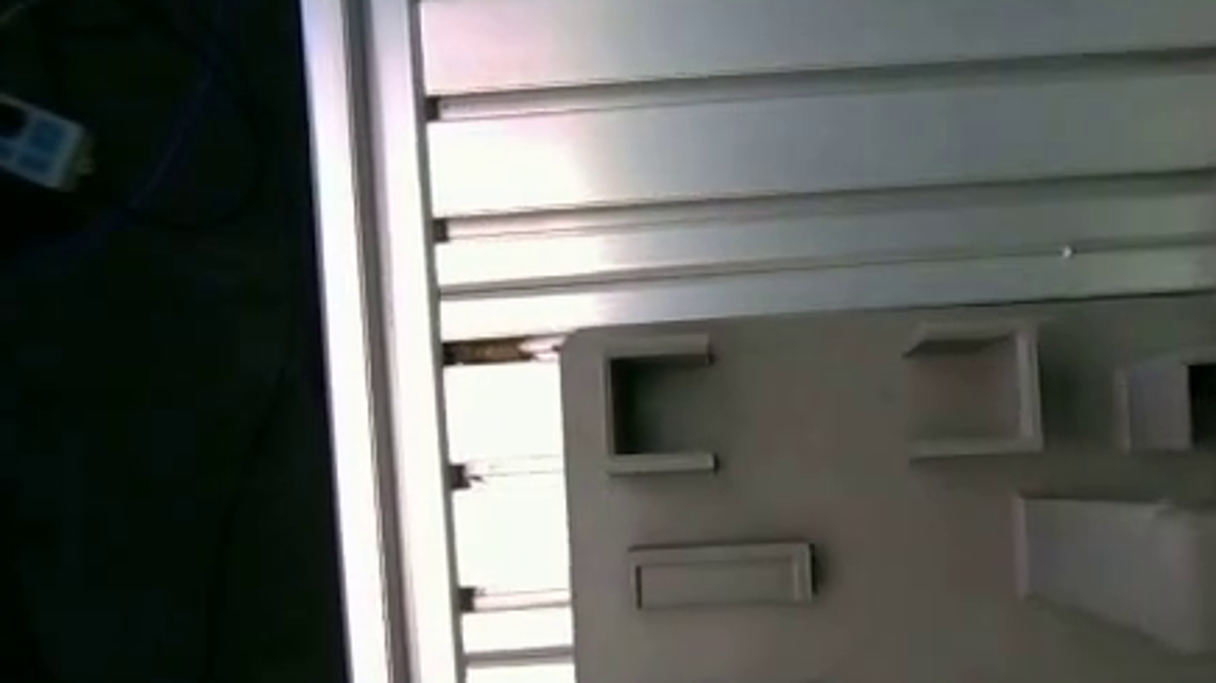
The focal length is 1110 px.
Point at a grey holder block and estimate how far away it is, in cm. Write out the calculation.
Pixel: (1206, 578)
Endpoints: (1164, 642), (1169, 506)
Span in the image = sqrt((1169 - 1164)^2 + (642 - 506)^2) = 136 px
Physical span: about 2.7 cm
Depth = focal length * physical span / span in the image = 1110 * 2.7 / 136 = 22.0 cm
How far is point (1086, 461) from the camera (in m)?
0.347
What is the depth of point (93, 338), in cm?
115.3
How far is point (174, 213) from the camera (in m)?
1.160
